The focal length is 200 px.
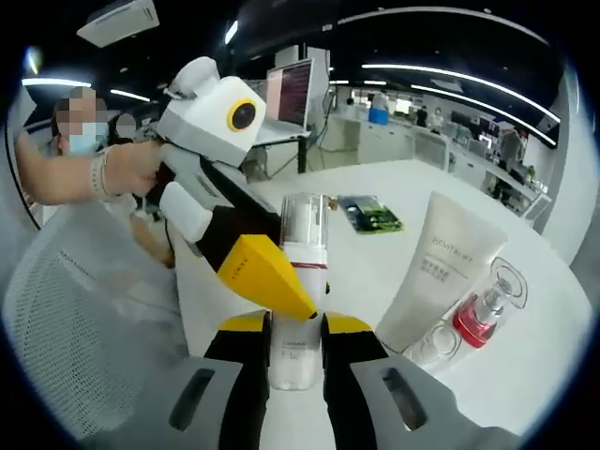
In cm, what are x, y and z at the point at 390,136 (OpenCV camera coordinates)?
(121.0, -116.3, 218.6)

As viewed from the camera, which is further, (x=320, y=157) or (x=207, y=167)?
(x=320, y=157)

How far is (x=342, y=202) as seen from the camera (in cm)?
47.7

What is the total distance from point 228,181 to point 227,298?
0.582 feet

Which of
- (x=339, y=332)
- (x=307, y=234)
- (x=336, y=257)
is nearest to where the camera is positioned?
(x=339, y=332)

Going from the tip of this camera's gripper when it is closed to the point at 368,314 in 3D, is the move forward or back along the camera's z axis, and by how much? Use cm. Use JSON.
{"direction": "forward", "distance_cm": 10.5}

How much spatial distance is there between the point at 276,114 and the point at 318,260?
2.364 ft

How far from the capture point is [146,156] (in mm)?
116

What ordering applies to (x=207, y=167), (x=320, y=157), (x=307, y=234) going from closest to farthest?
(x=307, y=234) < (x=207, y=167) < (x=320, y=157)

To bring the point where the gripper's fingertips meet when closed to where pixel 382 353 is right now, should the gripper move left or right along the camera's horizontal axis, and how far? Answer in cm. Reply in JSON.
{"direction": "right", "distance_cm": 2.2}

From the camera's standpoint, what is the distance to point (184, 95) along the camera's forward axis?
0.344 feet

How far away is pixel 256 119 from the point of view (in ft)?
0.461

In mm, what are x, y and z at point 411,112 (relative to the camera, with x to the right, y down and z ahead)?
(3019, -3023, 3994)

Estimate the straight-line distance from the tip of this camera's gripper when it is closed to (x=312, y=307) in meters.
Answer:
0.042

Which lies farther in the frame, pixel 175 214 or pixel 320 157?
pixel 320 157

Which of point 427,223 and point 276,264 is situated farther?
point 427,223

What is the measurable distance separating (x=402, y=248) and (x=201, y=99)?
1.236 ft

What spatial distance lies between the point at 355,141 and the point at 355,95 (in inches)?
80.39

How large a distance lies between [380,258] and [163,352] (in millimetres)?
360

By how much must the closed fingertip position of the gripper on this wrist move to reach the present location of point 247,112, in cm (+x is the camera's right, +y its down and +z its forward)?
(-4.8, -14.0, 0.0)

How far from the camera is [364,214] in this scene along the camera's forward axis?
42.9 cm

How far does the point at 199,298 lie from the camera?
0.246 meters

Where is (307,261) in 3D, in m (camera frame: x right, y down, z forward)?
(0.006, 0.018, 0.104)

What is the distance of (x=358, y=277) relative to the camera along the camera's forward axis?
28.7 cm

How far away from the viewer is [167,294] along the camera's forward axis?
9.71 inches

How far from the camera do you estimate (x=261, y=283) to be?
0.088 m

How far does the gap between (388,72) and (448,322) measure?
5830 millimetres
